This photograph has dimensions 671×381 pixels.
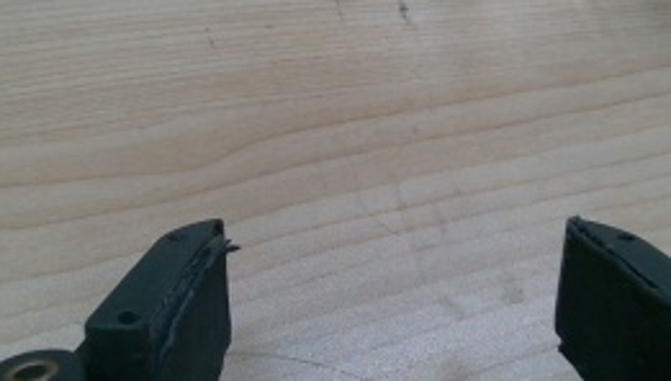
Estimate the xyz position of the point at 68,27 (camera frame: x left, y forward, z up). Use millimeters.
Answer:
(79, 166, 48)

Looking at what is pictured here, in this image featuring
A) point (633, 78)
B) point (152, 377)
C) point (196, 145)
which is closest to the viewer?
point (152, 377)

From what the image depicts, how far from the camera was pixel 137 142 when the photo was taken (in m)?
0.146

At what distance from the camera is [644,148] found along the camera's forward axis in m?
0.158

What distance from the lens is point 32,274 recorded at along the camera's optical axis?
0.125m

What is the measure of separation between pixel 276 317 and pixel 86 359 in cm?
6.2

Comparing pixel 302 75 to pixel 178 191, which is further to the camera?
pixel 302 75

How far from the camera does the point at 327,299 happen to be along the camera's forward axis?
0.415 feet

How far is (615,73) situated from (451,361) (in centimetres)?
10.8

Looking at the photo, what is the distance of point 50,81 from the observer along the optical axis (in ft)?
0.508

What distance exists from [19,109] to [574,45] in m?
0.164

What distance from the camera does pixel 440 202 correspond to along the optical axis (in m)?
0.143

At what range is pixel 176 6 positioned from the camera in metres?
0.174

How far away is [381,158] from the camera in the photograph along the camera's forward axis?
0.149m

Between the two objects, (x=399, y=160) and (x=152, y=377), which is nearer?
(x=152, y=377)

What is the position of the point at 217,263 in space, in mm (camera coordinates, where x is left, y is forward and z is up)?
(19, 87, -12)

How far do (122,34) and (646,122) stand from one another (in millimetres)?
156

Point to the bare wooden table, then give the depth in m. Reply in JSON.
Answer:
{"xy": [178, 83], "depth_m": 0.158}
